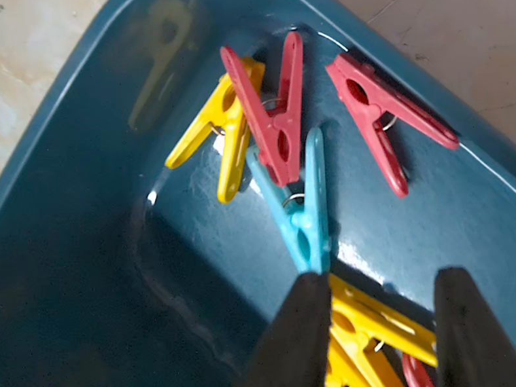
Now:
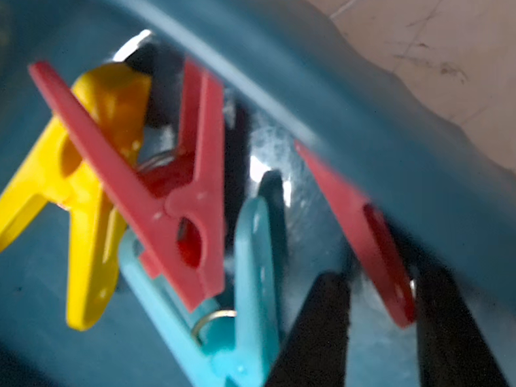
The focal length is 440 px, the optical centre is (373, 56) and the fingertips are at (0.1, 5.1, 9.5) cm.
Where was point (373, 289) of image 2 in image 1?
[382, 176]
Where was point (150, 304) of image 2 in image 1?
[260, 185]
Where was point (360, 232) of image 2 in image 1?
[375, 143]
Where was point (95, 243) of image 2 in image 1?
[233, 153]
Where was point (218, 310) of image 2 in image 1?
[295, 193]
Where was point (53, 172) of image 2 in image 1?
[218, 109]
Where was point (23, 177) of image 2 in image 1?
[203, 112]
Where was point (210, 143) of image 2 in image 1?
[295, 93]
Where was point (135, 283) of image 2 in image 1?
[253, 175]
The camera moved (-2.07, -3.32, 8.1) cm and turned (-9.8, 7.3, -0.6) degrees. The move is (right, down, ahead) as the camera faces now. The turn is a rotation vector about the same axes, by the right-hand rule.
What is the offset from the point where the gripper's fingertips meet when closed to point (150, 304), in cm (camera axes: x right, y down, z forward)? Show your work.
Match in image 1: (260, 185)
Lens distortion: small
With the camera's turn undone = (260, 185) rotated by (9.8, -7.3, 0.6) degrees = (202, 108)
Shift in y = 108 - 304 = -196 px
Pixels from centre = 108 - 56 = 52 px
Depth = (focal length * move down - pixels from centre * move ahead) / shift = (440 * (-3.32) - 52 * 8.1) / (-196) = (-1460.8 - 421.2) / (-196) = -1882 / (-196) = 9.6 cm
Right of the camera ≈ -4.9 cm
Down from the camera ≈ 5.0 cm
Offset = (right, down, depth) - fingertips = (-4.9, 5.0, 9.6) - (0.1, 5.1, 9.5) = (-5.0, -0.1, 0.1) cm
If I closed now, would that point be between the fingertips? maybe
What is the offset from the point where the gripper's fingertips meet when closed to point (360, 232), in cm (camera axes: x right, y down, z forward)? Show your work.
Match in image 1: (375, 143)
Lens distortion: small
With the camera's turn undone = (375, 143) rotated by (9.8, -7.3, 0.6) degrees = (319, 67)
Shift in y = 67 - 232 = -165 px
Pixels from centre = 67 - 56 = 11 px
Depth = (focal length * move down - pixels from centre * move ahead) / shift = (440 * (-3.32) - 11 * 8.1) / (-165) = (-1460.8 - 89.1) / (-165) = -1549.9 / (-165) = 9.4 cm
Right of the camera ≈ -0.3 cm
Down from the camera ≈ 3.5 cm
Offset = (right, down, depth) - fingertips = (-0.3, 3.5, 9.4) - (0.1, 5.1, 9.5) = (-0.4, -1.6, -0.1) cm
If I closed now, would that point be between the fingertips? maybe
